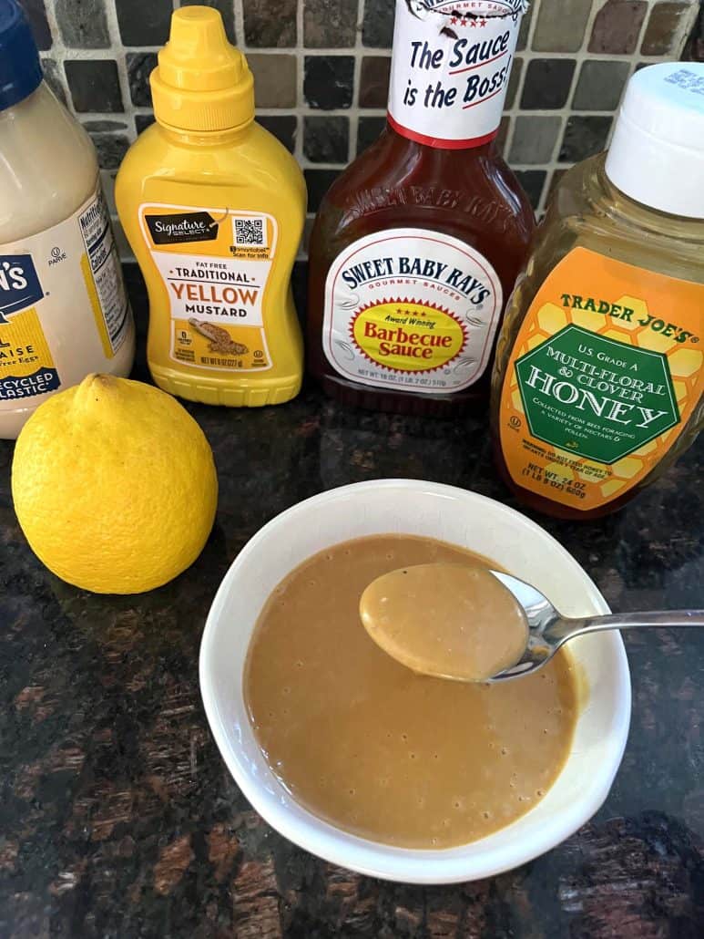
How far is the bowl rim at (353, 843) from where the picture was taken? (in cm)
37.7 cm
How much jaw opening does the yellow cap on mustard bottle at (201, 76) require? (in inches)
1.4 in
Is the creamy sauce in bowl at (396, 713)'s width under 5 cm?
no
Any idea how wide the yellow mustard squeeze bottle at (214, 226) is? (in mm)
69 mm
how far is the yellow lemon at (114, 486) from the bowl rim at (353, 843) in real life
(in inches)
5.7 in
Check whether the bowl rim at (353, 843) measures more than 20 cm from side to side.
no
